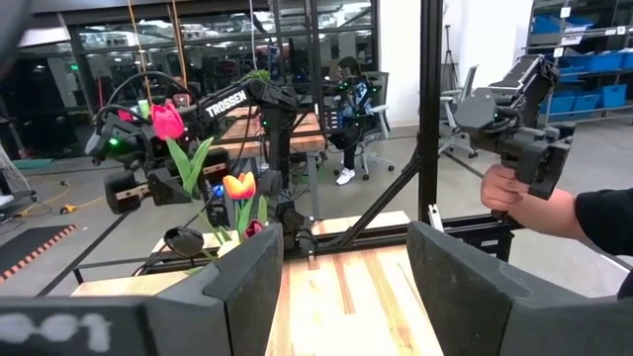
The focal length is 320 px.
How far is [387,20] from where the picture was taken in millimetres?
4273

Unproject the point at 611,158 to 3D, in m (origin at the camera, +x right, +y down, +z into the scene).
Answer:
(3.150, -0.239, 3.402)

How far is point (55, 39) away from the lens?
4236mm

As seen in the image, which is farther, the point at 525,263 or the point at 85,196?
the point at 85,196

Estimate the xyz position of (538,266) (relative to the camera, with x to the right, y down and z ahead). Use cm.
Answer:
(140.8, 54.8, 202.8)

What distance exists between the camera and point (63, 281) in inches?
87.35

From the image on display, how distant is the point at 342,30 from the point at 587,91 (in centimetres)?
345.6

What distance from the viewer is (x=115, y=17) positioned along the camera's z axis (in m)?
4.223

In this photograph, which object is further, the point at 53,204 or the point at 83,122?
the point at 83,122

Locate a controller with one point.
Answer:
(535, 156)

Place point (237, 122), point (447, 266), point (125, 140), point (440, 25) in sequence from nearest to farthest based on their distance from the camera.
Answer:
point (447, 266) < point (125, 140) < point (440, 25) < point (237, 122)

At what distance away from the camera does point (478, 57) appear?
3.806 m

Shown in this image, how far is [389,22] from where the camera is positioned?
4.278 m

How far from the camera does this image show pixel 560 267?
2.002 metres

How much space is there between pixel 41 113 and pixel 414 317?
18.627 feet

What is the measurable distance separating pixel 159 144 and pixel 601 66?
5589 mm

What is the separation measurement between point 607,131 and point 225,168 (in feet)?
18.191

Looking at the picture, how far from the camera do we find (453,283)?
77mm
